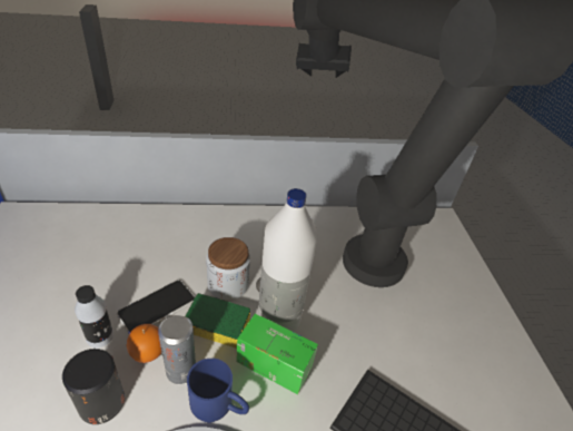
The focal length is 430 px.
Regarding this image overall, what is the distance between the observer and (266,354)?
707 mm

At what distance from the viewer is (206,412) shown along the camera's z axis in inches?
26.03

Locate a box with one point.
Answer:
(276, 353)

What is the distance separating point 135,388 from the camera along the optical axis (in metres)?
0.714

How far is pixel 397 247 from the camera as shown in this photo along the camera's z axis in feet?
2.991

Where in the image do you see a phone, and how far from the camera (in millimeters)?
(156, 305), 835 millimeters

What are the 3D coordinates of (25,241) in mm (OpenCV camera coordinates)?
(-592, 58, 940)

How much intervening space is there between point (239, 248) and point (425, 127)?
40.4 centimetres

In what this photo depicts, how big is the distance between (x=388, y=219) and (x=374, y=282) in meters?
0.172

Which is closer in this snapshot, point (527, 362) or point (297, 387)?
point (297, 387)

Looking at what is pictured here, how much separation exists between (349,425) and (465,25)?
0.605 meters

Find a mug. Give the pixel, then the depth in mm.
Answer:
(211, 385), 728 mm

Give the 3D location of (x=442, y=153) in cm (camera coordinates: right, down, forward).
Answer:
(24.4, -9.7, 68.3)

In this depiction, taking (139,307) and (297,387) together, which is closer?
(297,387)

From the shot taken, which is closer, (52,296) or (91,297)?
(91,297)

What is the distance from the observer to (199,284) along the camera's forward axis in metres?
0.897

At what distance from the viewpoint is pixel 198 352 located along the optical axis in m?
0.777

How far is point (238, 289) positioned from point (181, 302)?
0.385 feet

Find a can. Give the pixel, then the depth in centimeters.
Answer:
(177,348), 65.0 centimeters

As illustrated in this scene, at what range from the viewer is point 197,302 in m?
0.819

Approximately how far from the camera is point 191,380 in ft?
2.253
